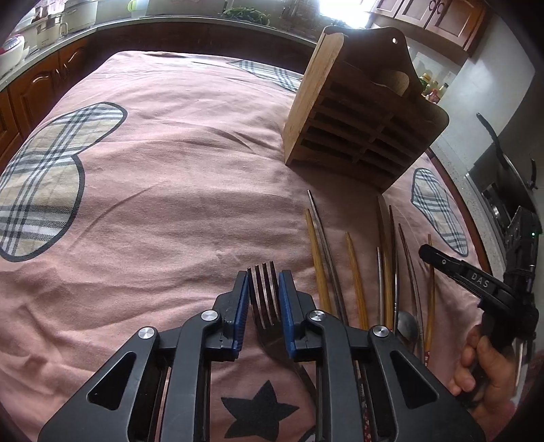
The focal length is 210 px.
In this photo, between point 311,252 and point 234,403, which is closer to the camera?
point 234,403

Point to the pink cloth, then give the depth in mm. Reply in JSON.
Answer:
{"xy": [170, 170], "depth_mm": 152}

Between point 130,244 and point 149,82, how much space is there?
0.257m

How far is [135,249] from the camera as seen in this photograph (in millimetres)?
112

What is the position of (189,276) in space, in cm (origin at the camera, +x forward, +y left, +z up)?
(11.6, 4.2, -3.1)

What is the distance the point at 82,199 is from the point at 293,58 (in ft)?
4.135

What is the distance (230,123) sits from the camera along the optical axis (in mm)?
207

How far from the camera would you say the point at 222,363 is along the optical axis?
94 mm

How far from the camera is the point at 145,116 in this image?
0.180m

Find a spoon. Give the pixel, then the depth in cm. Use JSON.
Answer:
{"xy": [406, 325], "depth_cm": 13.9}

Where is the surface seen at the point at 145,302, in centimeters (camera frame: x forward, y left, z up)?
(9.8, 6.5, -4.4)

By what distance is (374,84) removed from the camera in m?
0.122

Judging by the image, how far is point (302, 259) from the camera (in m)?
0.147

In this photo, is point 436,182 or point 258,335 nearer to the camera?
point 258,335

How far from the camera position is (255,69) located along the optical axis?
13.55 inches

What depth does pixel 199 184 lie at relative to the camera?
153 mm

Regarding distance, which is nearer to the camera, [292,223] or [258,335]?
[258,335]

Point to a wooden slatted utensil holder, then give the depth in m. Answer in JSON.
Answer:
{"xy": [360, 119], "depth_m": 0.154}

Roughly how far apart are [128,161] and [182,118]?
82 millimetres

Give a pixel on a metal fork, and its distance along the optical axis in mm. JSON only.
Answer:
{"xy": [267, 299], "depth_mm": 123}

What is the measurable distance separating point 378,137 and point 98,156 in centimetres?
25.9
